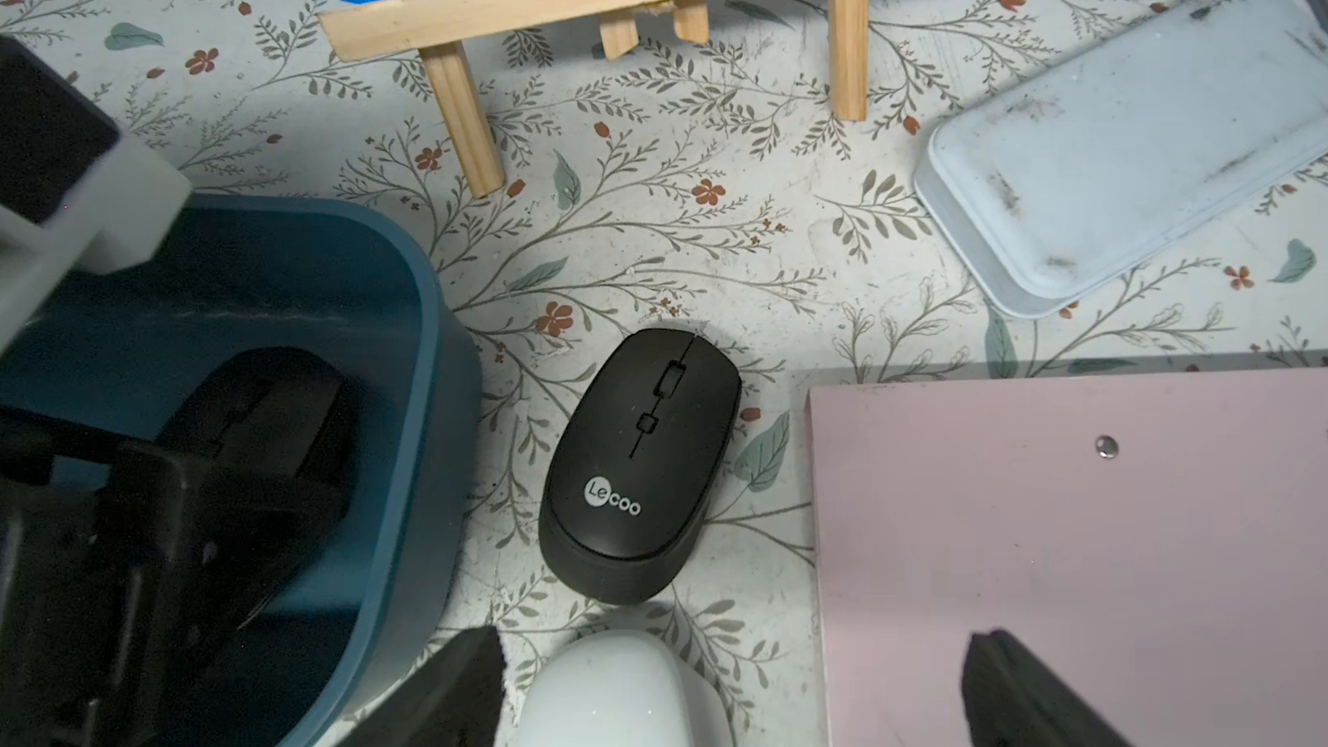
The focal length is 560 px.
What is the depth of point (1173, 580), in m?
0.20
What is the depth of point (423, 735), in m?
0.08
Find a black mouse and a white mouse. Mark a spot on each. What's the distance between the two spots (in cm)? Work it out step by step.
Black mouse: pixel (640, 449), depth ≈ 19.8 cm
White mouse: pixel (624, 735), depth ≈ 17.0 cm
Difference across the image ≈ 7.7 cm
Depth difference = 19.8 - 17.0 = 2.8 cm
Total distance = √(difference across the image² + depth difference²) = √(7.7² + 2.8²) = 8.2 cm
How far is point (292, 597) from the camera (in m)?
0.21
